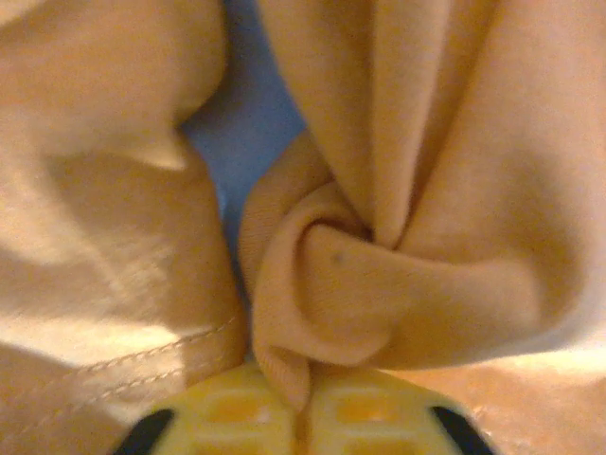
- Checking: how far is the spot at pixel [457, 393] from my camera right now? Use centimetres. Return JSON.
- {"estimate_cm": 11.0}
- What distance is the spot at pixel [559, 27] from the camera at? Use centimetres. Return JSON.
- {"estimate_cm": 7.0}
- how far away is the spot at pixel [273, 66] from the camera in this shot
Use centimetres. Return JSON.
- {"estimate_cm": 7.8}
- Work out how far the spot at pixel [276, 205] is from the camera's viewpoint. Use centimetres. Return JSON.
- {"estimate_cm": 7.9}
